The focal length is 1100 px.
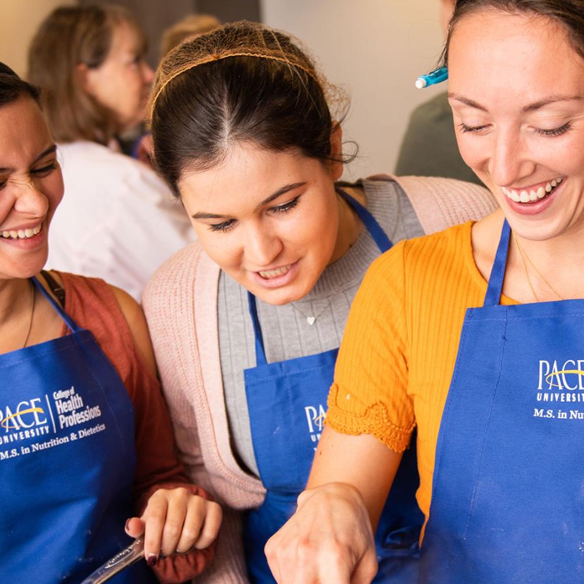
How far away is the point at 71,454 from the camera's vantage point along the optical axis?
130cm

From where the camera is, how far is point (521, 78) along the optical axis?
99 centimetres

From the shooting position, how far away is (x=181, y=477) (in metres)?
1.42

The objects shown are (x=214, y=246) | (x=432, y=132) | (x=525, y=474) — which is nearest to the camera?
(x=525, y=474)

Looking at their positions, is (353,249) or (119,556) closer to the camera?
(119,556)

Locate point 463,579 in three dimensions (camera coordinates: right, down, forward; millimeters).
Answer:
(177, 296, 1123)

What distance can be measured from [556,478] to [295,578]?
292mm

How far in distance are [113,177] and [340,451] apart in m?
1.21

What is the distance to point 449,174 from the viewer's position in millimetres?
2124

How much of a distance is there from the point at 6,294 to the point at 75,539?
32 cm

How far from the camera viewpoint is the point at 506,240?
1164 millimetres

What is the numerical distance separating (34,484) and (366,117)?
11.5 feet

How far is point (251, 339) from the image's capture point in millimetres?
1403

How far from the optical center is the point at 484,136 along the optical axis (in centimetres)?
103

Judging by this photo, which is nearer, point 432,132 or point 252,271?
point 252,271

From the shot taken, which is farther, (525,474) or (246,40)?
(246,40)

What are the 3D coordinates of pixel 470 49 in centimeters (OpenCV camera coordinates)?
(16, -22, 103)

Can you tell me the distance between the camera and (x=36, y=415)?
4.25 feet

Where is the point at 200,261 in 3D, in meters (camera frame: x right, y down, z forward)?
(-0.12, -0.04, 1.47)

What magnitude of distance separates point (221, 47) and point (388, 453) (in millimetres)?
529

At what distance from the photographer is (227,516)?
1445 millimetres

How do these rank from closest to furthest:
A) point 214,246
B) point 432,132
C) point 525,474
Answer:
point 525,474
point 214,246
point 432,132

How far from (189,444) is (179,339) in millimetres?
142
